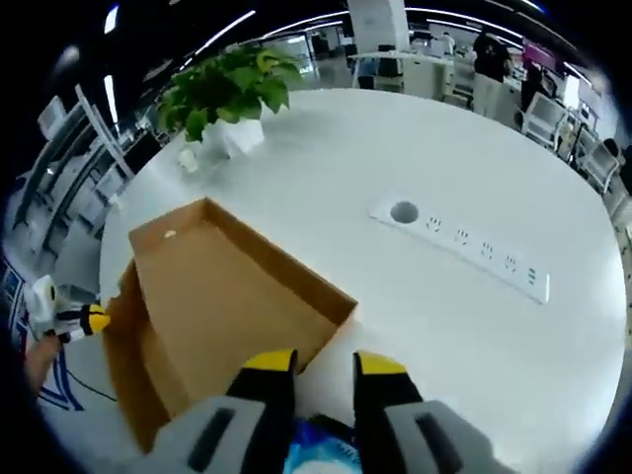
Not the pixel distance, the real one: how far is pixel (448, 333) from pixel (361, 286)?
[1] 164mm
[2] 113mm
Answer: 2
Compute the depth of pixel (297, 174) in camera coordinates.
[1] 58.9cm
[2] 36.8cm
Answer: 2
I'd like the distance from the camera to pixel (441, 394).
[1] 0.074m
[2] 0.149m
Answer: 2
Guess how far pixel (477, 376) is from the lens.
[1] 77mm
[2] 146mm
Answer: 2
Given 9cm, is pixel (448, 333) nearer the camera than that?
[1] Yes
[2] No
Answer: 2
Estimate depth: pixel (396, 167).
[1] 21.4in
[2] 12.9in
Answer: 2
